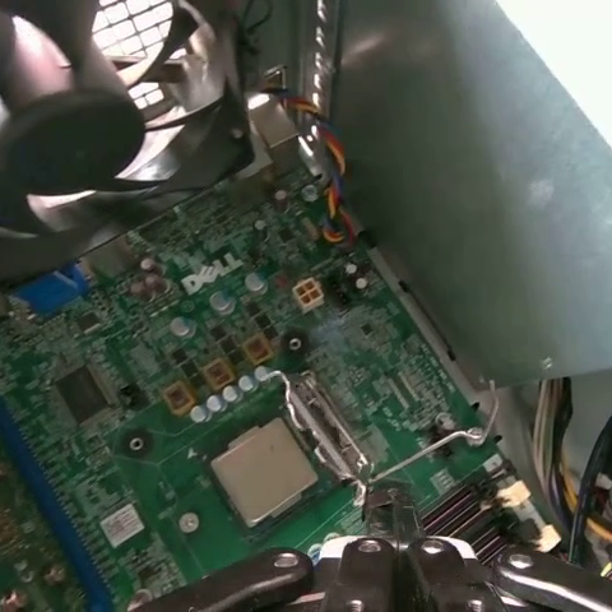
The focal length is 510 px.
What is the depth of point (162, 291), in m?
0.215
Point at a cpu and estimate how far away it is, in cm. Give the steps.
Position in the image: (263, 471)
Opposite edges: (227, 495), (301, 447)
Size in pixels = √((301 − 227)² + (495 − 447)²) = 88 px
Physical size ≈ 3.4 cm
Distance = focal length × physical size / size in pixels = 510 × 3.4 / 88 = 19.7 cm
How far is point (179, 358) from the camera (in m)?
0.211
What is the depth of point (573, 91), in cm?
9.4
